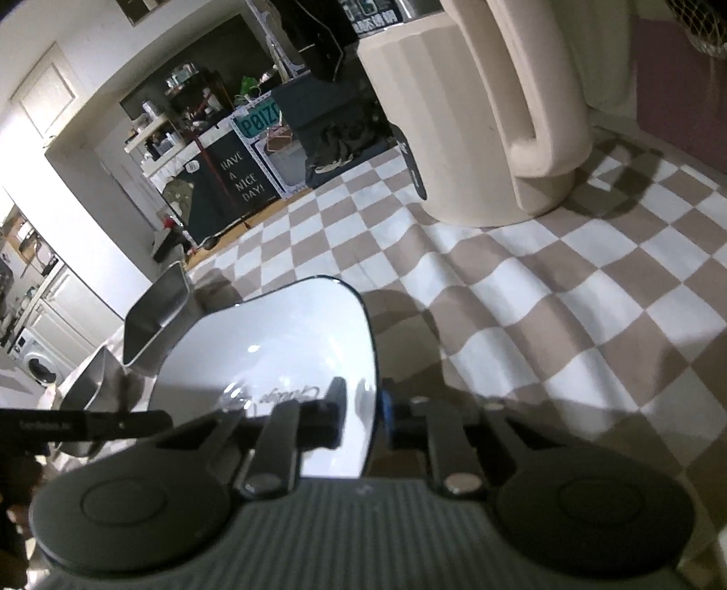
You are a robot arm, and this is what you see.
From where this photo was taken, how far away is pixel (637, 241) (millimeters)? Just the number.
172
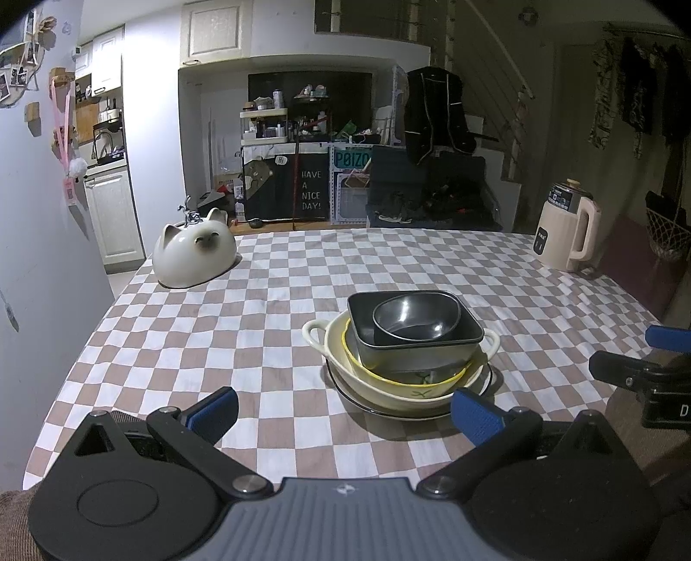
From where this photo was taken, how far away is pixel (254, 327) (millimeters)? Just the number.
456
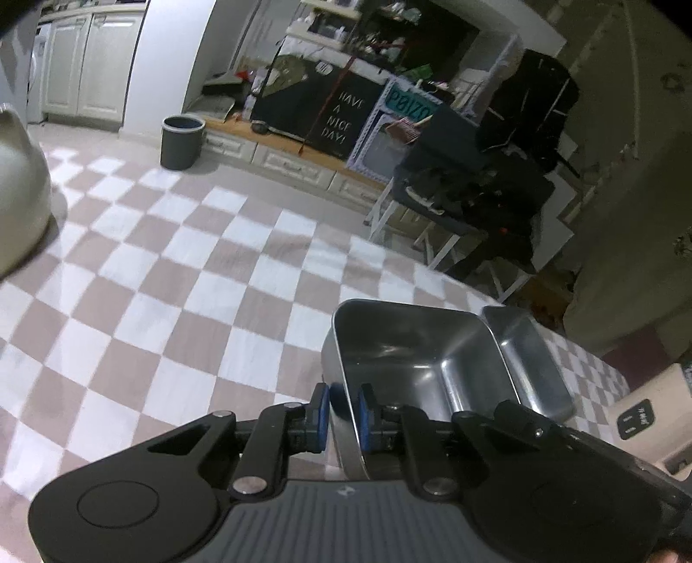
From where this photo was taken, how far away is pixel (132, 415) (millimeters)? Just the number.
146
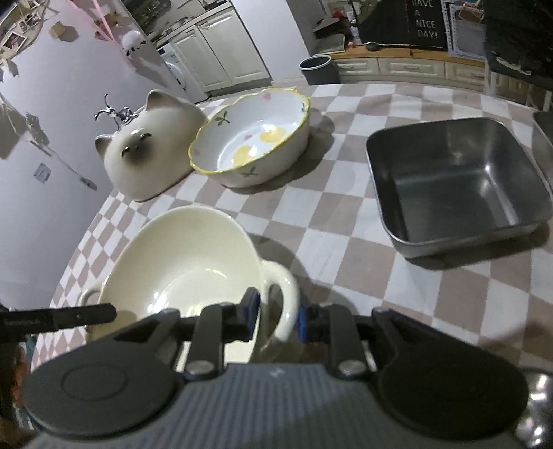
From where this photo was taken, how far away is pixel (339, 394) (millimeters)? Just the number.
47
